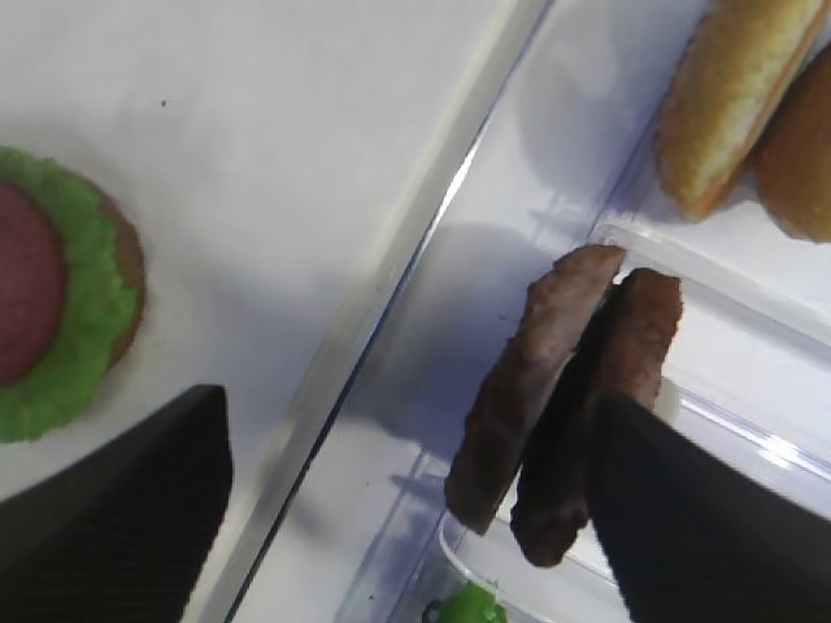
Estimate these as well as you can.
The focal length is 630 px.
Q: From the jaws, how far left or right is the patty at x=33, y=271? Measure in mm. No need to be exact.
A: left 142
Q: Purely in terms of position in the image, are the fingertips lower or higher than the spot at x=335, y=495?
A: higher
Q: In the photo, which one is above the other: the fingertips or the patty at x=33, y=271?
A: the patty at x=33, y=271
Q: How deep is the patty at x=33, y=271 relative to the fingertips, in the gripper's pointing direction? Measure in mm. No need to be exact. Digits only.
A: 120
